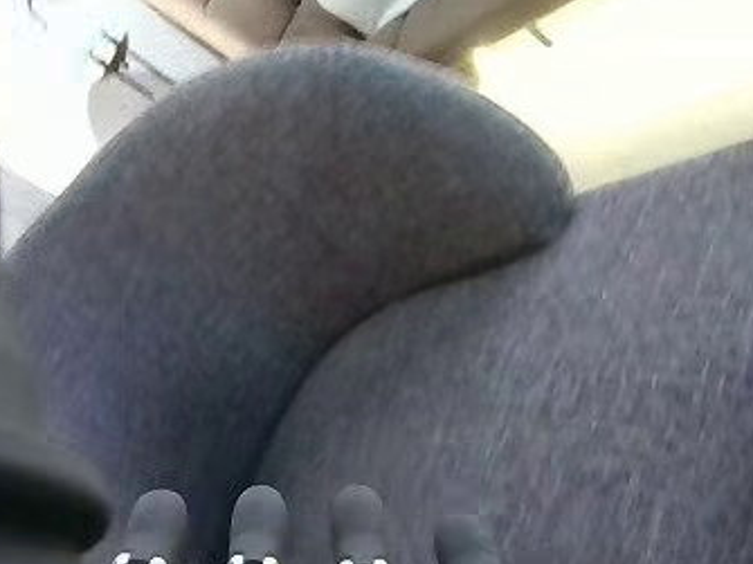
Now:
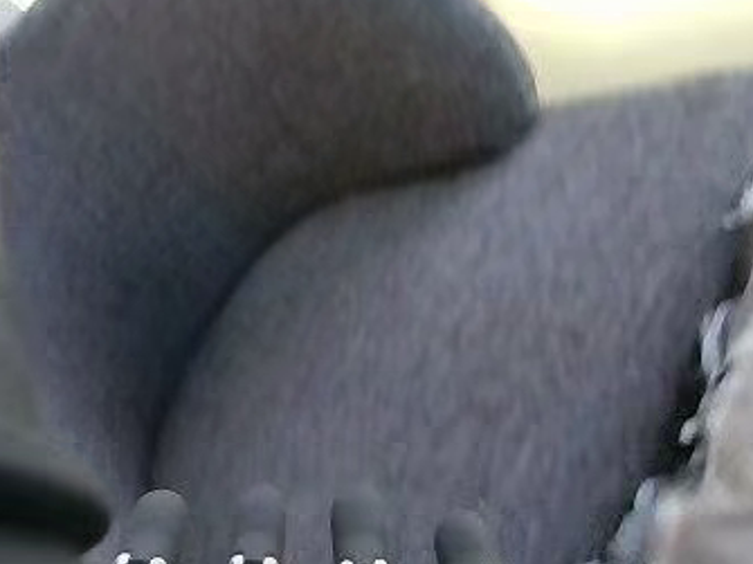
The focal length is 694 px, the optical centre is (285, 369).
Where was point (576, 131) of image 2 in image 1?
[622, 211]
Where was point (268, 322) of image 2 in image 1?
[332, 433]
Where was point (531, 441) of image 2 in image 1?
[659, 507]
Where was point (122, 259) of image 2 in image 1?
[177, 391]
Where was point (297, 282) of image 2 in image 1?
[356, 390]
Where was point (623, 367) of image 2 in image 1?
[738, 419]
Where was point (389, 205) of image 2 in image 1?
[440, 306]
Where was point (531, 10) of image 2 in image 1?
hidden
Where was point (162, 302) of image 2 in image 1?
[218, 429]
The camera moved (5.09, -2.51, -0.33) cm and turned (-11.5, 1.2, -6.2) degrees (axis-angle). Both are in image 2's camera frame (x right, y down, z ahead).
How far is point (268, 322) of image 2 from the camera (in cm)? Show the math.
Match in image 1: (332, 433)
Lens distortion: small
With the camera's turn undone = (332, 433) rotated by (11.5, -1.2, 6.2) degrees = (318, 297)
Shift in x = 318 - 268 = 50 px
Pixels from centre = 318 - 285 = 33 px
Depth = (focal length * move right - pixels from centre * move ahead) / shift = (694 * 5.09 - 33 * (-0.33)) / 50 = (3532.46 - (-10.89)) / 50 = 3543.35 / 50 = 70.9 cm
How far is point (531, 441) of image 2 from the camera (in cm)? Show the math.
Match in image 1: (659, 507)
Lens distortion: too large to triangulate
Estimated depth ~ 41.9 cm
